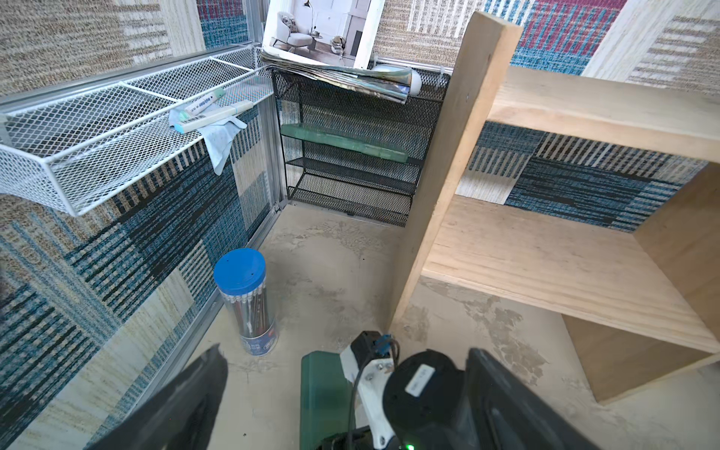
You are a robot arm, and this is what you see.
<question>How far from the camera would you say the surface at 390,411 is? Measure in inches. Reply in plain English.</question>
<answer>Along the camera's viewing axis, the surface at 390,411 is 6.5in out.</answer>
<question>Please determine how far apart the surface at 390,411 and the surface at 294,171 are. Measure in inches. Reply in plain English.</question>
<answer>The surface at 390,411 and the surface at 294,171 sit about 25.3in from each other.</answer>
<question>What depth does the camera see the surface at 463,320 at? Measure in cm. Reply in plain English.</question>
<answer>The camera sees the surface at 463,320 at a depth of 53.8cm.</answer>
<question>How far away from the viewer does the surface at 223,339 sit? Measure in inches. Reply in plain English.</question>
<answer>Looking through the camera, the surface at 223,339 is about 18.5in away.</answer>
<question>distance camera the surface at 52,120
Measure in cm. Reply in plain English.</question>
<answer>The camera sees the surface at 52,120 at a depth of 23.0cm.</answer>
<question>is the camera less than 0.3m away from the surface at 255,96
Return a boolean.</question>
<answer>false</answer>
